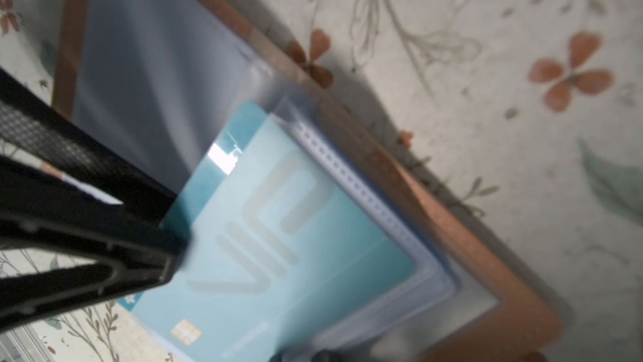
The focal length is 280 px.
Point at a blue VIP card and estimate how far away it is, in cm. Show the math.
Location: (292, 260)
Edge pixels: (178, 194), (322, 331)
Span in pixels = √((322 - 178)² + (331 - 194)²) = 199 px
Real span ≈ 5.5 cm
Distance from the camera = focal length × real span / span in pixels = 280 × 5.5 / 199 = 7.7 cm
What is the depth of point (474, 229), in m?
0.070
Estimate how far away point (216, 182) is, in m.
0.074
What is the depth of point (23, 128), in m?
0.066
